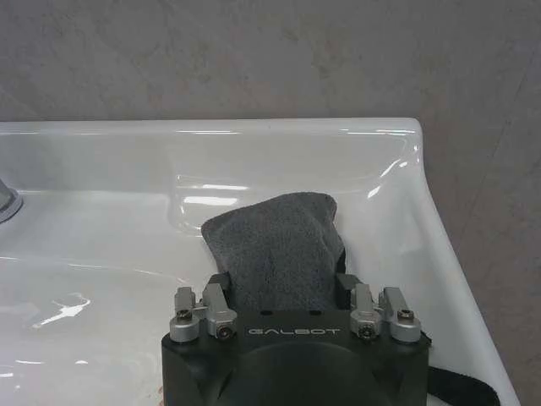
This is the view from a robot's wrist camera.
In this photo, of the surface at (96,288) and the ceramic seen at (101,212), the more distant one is the ceramic seen at (101,212).
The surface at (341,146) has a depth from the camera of 27.6 cm.
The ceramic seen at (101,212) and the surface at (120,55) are 14.5 cm apart.
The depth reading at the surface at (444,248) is 20.5 cm.
